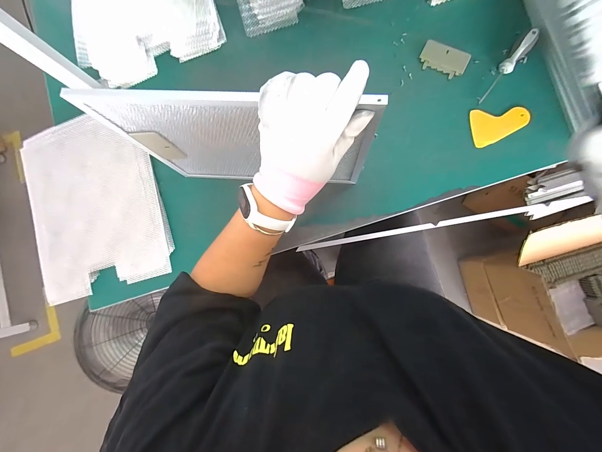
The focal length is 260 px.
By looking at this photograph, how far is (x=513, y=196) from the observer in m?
0.96

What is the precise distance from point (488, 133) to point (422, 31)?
0.773ft

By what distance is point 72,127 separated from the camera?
514mm

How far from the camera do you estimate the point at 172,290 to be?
35.2 cm

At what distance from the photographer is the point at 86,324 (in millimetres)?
869

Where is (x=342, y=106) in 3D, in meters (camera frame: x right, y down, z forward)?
(0.038, -0.108, 0.236)

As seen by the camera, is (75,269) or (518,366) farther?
(75,269)

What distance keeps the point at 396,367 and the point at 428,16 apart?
625mm

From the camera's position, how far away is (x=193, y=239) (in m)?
0.53

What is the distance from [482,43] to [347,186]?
0.37 m

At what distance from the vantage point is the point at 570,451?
16.4cm

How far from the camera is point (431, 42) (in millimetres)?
498

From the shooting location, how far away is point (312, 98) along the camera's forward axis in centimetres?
23.3

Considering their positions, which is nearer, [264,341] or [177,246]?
[264,341]

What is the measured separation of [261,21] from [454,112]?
14.89 inches

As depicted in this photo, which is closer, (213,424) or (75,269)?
(213,424)

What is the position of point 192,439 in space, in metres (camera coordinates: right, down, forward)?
(-0.080, 0.157, 0.193)

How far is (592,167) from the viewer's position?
164 millimetres

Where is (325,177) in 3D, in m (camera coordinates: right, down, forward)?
(0.026, -0.051, 0.277)

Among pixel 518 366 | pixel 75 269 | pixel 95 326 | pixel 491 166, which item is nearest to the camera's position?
pixel 518 366

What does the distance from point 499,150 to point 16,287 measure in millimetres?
1950

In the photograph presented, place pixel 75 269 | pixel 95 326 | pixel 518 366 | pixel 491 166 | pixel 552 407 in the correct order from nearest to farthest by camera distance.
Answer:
1. pixel 552 407
2. pixel 518 366
3. pixel 491 166
4. pixel 75 269
5. pixel 95 326

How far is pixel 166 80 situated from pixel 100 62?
4.72 inches
